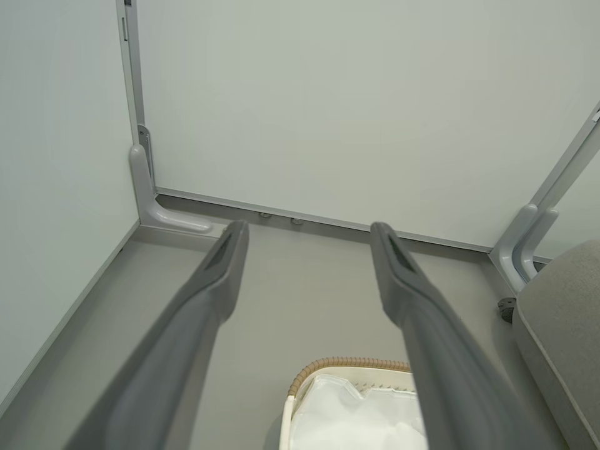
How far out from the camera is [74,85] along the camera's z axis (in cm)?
38.2

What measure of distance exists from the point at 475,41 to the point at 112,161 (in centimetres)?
69.3

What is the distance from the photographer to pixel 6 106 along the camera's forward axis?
0.954 feet

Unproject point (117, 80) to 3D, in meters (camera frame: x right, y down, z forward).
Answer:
(-0.293, -0.233, 0.472)

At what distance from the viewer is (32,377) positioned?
465 millimetres

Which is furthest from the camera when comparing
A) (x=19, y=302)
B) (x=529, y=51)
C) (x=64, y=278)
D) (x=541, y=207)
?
(x=541, y=207)

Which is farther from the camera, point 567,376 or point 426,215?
point 426,215

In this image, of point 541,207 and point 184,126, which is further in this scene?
point 541,207

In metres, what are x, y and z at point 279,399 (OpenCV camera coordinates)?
(-0.035, 0.294, 0.518)

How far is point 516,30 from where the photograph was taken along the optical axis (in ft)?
1.76

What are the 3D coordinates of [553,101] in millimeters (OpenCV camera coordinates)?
(533, -260, 612)

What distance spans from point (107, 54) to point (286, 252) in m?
0.54

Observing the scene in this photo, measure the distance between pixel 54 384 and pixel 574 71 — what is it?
3.596 feet

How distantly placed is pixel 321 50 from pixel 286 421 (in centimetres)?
59.8

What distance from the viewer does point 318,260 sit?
0.79 metres

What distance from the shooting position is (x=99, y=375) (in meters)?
0.49

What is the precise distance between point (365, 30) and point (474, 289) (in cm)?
69.0

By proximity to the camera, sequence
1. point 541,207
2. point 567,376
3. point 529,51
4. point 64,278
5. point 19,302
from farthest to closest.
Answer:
point 541,207 → point 529,51 → point 567,376 → point 64,278 → point 19,302

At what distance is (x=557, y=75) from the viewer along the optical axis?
58.2 cm

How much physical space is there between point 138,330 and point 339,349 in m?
0.38

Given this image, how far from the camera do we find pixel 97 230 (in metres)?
0.51

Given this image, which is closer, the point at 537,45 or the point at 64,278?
the point at 64,278

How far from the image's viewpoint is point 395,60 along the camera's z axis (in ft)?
1.88
